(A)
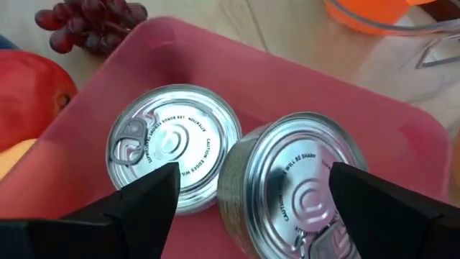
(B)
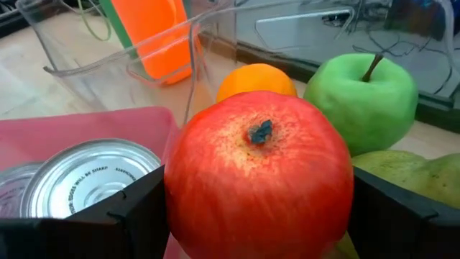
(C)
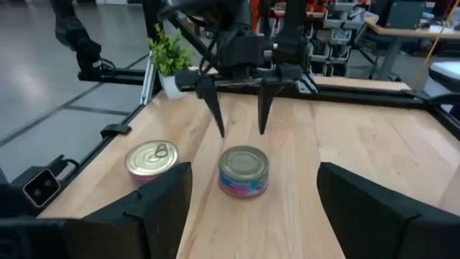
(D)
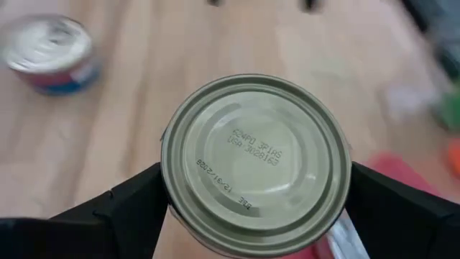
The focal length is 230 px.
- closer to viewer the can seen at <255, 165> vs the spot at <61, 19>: The can seen at <255, 165>
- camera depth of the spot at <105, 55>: 29.5 centimetres
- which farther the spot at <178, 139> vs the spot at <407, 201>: The spot at <178, 139>
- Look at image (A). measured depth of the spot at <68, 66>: 21.5 centimetres
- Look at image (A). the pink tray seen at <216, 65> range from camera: 15.4 centimetres
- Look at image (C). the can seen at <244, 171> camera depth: 34.8 centimetres
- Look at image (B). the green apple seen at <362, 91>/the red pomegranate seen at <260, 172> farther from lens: The green apple
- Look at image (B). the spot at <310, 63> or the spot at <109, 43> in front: The spot at <310, 63>
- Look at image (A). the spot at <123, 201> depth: 6.6 centimetres
